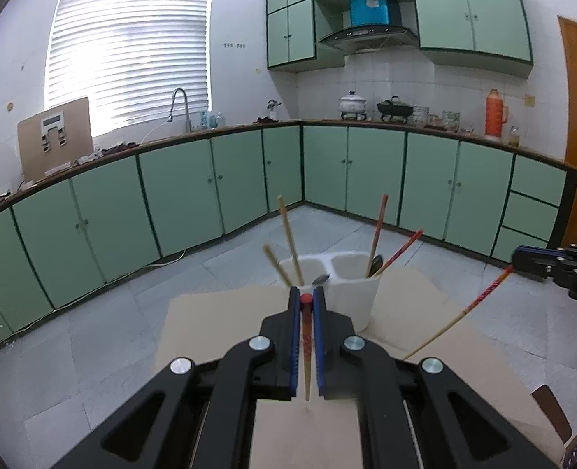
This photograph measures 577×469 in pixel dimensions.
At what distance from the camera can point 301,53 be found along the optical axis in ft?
6.08

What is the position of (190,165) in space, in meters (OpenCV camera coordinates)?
(-0.622, -0.431, 1.470)

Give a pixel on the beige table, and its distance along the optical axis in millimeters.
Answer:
(222,317), 450 millimeters

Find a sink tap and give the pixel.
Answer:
(187, 119)

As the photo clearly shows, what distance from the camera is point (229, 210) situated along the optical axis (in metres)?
1.79

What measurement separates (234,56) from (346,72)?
1.09m

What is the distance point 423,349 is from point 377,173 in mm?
1571

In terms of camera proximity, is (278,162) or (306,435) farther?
(278,162)

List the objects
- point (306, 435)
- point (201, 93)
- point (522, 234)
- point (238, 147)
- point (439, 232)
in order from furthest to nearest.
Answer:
point (201, 93) → point (238, 147) → point (439, 232) → point (522, 234) → point (306, 435)

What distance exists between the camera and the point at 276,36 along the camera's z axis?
1.95 m

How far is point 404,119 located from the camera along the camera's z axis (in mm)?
1662

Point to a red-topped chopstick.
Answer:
(306, 342)

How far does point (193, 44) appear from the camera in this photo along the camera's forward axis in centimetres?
161.5

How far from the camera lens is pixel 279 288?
51.9 centimetres

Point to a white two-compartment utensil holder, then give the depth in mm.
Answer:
[350, 293], 349 mm

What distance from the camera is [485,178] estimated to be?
3.758 ft

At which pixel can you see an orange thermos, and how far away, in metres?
(494, 113), 1.035 metres

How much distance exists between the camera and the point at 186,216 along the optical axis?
1566 mm

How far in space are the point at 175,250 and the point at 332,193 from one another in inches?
52.08

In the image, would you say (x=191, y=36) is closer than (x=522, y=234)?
No

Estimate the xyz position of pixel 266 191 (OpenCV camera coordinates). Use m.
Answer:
(-0.177, -0.346, 2.029)

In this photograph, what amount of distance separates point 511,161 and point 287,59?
2063 mm
